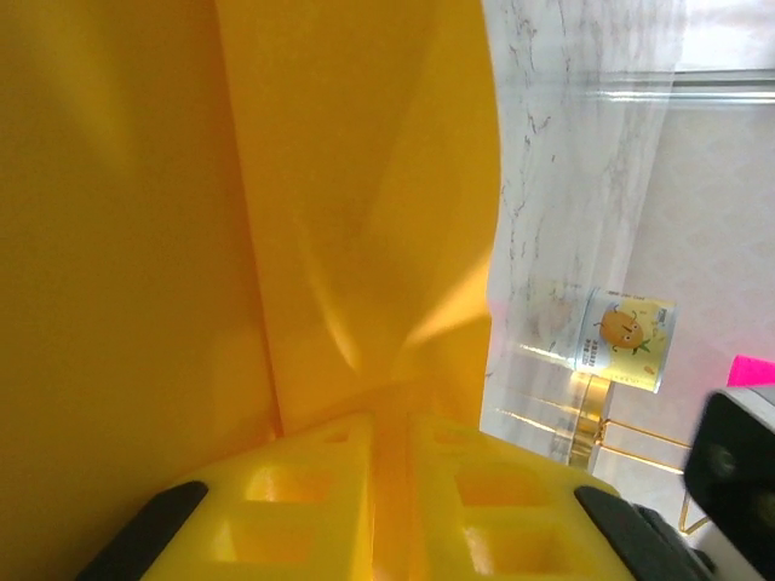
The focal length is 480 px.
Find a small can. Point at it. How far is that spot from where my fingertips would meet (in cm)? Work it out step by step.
Where the fingertips would meet: pixel (390, 436), depth ≈ 9.5 cm
Small can: pixel (624, 343), depth ≈ 36.1 cm
Forward = object depth − fingertip depth = 36.1 − 9.5 = 26.6 cm
Right of the fingertips ≈ 18.2 cm
Down from the fingertips ≈ 1.2 cm
Distance = √(forward² + right² + down²) = √(26.6² + 18.2² + 1.2²) = 32.3 cm
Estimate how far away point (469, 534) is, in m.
0.055
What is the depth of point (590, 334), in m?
0.372
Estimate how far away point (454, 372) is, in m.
0.104
